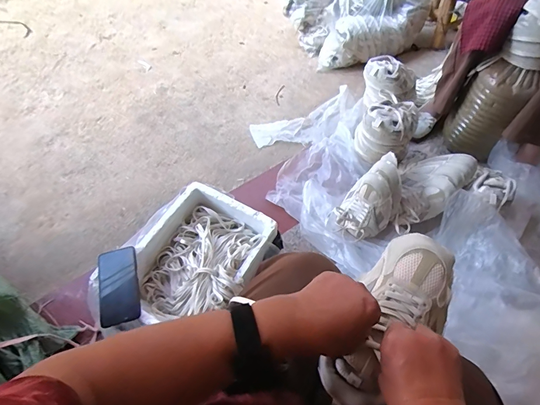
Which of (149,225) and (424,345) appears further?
(149,225)

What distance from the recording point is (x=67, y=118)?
1413 millimetres

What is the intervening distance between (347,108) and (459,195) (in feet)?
1.788

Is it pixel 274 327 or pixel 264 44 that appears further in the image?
pixel 264 44

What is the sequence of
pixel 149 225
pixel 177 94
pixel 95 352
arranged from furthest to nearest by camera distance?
pixel 177 94
pixel 149 225
pixel 95 352

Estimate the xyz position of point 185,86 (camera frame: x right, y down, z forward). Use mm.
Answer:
(-346, -482, 1449)

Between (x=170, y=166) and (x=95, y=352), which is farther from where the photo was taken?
(x=170, y=166)

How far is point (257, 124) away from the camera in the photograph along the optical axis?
4.221 ft

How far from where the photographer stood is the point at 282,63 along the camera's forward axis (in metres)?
1.501

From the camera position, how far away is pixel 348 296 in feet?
1.136

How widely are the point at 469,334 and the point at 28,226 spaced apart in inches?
49.36

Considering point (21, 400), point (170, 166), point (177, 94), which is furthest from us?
point (177, 94)

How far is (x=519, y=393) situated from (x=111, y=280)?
34.14 inches

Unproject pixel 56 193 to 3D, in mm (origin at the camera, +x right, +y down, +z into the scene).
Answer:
(-688, -29, 1165)

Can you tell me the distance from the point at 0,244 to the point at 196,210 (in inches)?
25.21

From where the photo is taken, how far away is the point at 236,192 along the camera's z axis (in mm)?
1099

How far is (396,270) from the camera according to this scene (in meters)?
0.436

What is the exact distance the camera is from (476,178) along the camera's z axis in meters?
0.904

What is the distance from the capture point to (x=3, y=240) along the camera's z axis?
109.2cm

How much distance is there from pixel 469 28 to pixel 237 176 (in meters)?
0.787

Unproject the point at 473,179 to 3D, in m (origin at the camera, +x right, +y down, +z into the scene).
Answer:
(0.569, -0.064, 0.921)

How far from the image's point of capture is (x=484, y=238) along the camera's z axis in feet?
2.802

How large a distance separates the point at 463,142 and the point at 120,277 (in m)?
1.084
